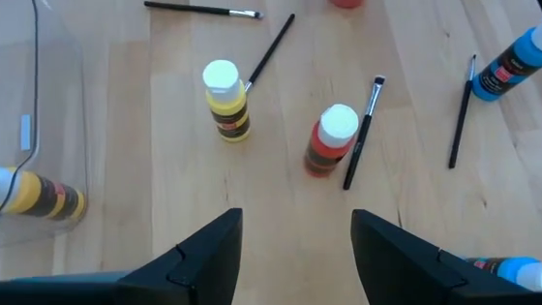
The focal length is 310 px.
Suppose the red bottle seen at (328, 140) and the yellow bottle seen at (227, 100) switched positions. On which side of the red bottle seen at (328, 140) would the yellow bottle seen at (227, 100) then be, left or right?
1. left
2. right
2. right
Measuring each object's horizontal distance from the right edge of the image, which is closer, the red bottle seen at (328, 140) or the yellow bottle seen at (227, 100)?
1. the yellow bottle
2. the red bottle
2. the red bottle
